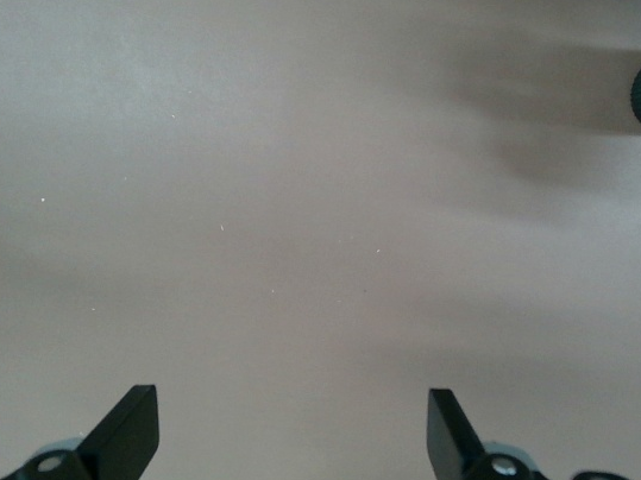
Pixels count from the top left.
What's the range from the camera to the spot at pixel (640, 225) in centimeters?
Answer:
55.5
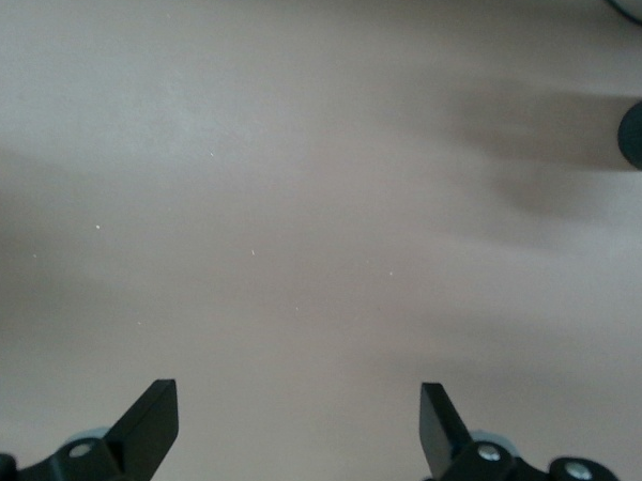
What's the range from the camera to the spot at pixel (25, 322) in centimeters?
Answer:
60.6
